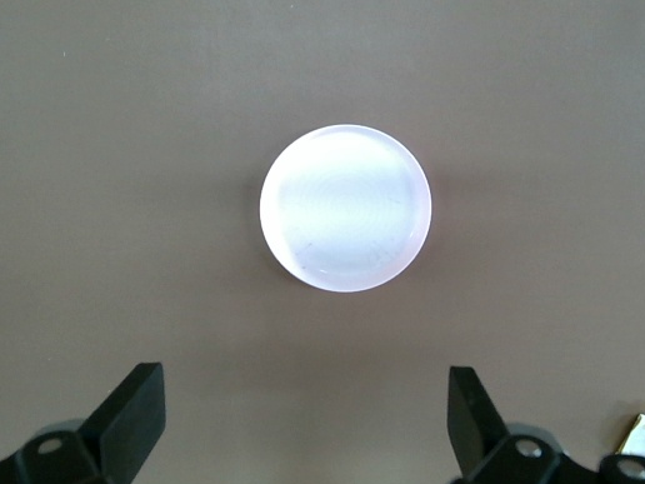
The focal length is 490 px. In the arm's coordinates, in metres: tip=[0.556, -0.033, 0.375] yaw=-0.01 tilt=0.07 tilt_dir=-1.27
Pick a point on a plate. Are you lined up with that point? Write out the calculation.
Plate: pixel (346, 196)
Going straight down, the gripper lands at: (322, 195)
Gap right in the image ≈ 0.026 m
Gap up in the image ≈ -0.002 m
Image right, in the arm's axes = (cos(yaw), sin(yaw)) = (cos(-0.01), sin(-0.01)) = (1.000, -0.010)
Image up, in the arm's axes = (-sin(yaw), cos(yaw)) = (0.010, 1.000)
Move = gap right · image right + gap up · image up = 0.026 · (1.000, -0.010) + (-0.002) · (0.010, 1.000) = (0.026, -0.002) m
Target = tip + move = (0.556, -0.033) + (0.026, -0.002) = (0.582, -0.035) m
Distance to move = √(0.026² + (-0.002)²) = 0.026 m
Lined up (within 0.02 m)? 0.026 ≥ 0.02, so no
